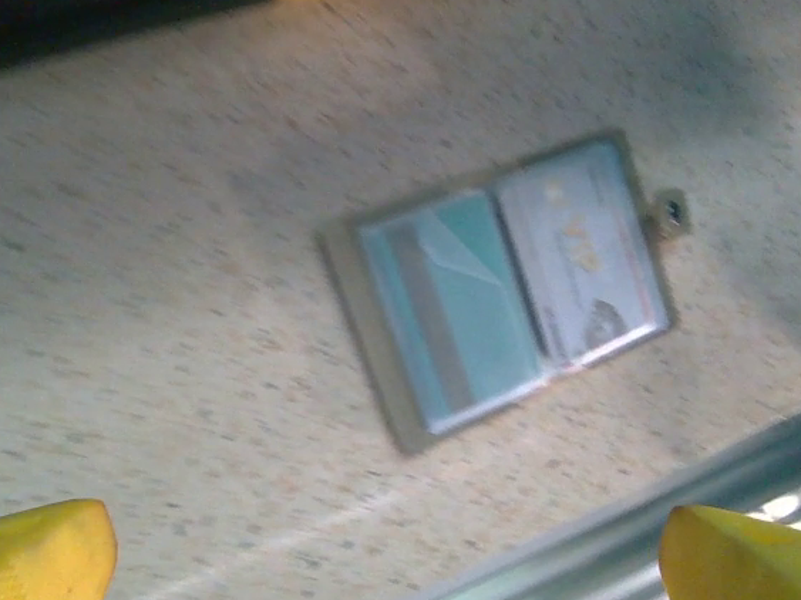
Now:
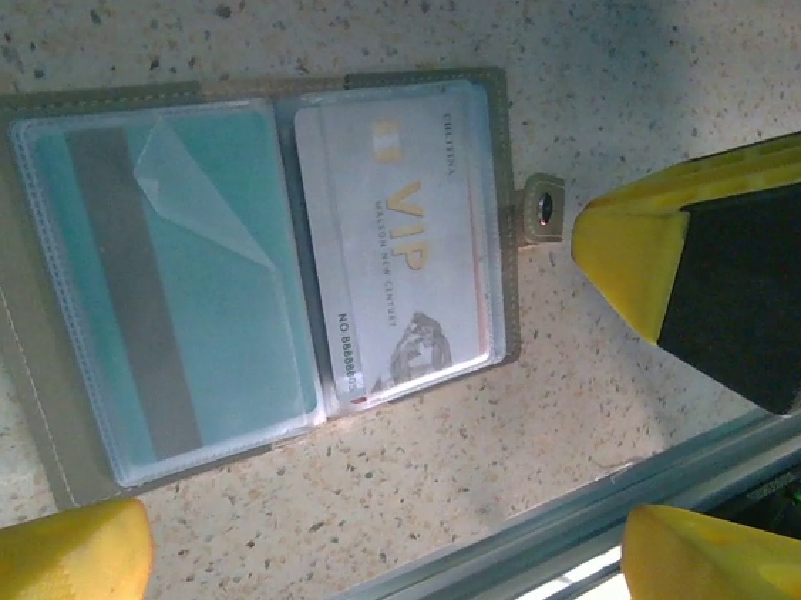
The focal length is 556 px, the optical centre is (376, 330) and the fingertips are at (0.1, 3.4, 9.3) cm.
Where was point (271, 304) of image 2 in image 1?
[502, 307]
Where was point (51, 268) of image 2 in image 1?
[384, 305]
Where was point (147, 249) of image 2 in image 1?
[431, 285]
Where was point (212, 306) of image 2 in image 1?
[470, 313]
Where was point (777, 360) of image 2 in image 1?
out of view
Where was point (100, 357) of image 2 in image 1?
[413, 353]
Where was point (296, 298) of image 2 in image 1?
[517, 301]
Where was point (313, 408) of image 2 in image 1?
[538, 373]
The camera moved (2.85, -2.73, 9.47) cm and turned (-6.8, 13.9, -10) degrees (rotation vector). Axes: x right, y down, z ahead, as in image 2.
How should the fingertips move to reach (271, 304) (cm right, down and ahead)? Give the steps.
In image 1: (502, 307)
Lens distortion: small
Corrected for the turn = (502, 307) rotated by (6.8, -13.9, 10) degrees = (374, 252)
Parallax in x = 374 - 271 = 103 px
Pixels from centre = 374 - 376 = -2 px
Depth = (focal length × move right - pixels from centre × move ahead) / parallax = (556 × 2.85 - (-2) × 9.47) / 103 = (1584.6 - (-18.94)) / 103 = 1603.54 / 103 = 15.6 cm
Right of the camera = (x - centre x) × depth / focal length = (271 - 376) × 15.6 / 556 = -2.9 cm
Down from the camera = (y - centre y) × depth / focal length = (304 - 330) × 15.6 / 556 = -0.7 cm
Offset = (right, down, depth) - fingertips = (-2.9, -0.7, 15.6) - (0.1, 3.4, 9.3) = (-3.0, -4.1, 6.3) cm
Between the fingers? no
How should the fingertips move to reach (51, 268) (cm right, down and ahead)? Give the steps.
In image 1: (384, 305)
Lens distortion: small
Corrected for the turn = (384, 305) rotated by (6.8, -13.9, 10) degrees = (257, 226)
Parallax in x = 257 - 51 = 206 px
Pixels from centre = 257 - 376 = -119 px
Depth = (focal length × move right - pixels from centre × move ahead) / parallax = (556 × 2.85 - (-119) × 9.47) / 206 = (1584.6 - (-1126.93)) / 206 = 2711.53 / 206 = 13.2 cm
Right of the camera = (x - centre x) × depth / focal length = (51 - 376) × 13.2 / 556 = -7.7 cm
Down from the camera = (y - centre y) × depth / focal length = (268 - 330) × 13.2 / 556 = -1.5 cm
Offset = (right, down, depth) - fingertips = (-7.7, -1.5, 13.2) - (0.1, 3.4, 9.3) = (-7.8, -4.9, 3.9) cm
Between the fingers? no
